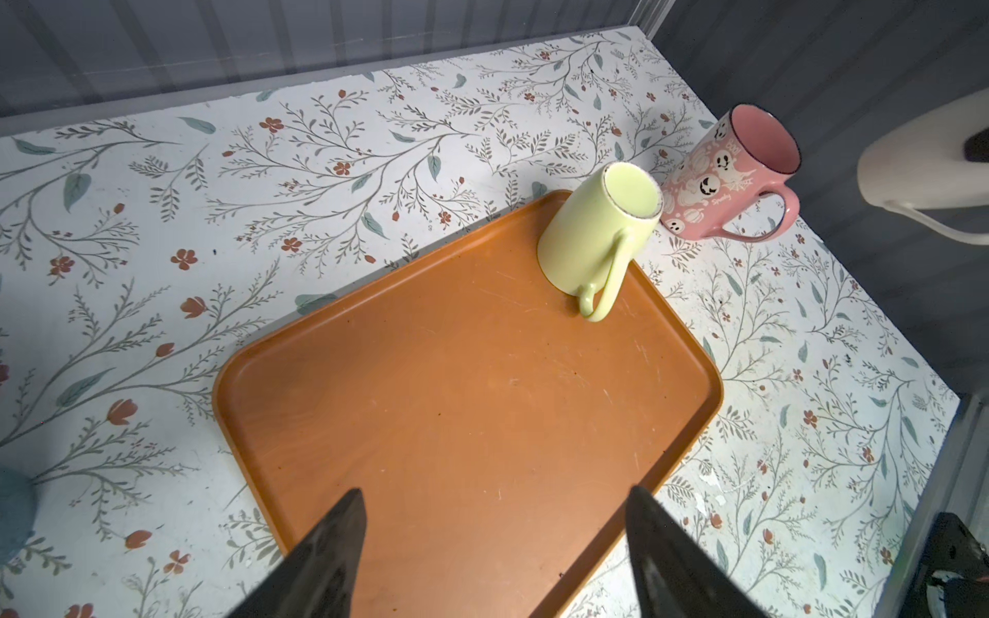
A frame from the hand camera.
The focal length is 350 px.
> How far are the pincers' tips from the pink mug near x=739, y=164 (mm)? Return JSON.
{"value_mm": 381}
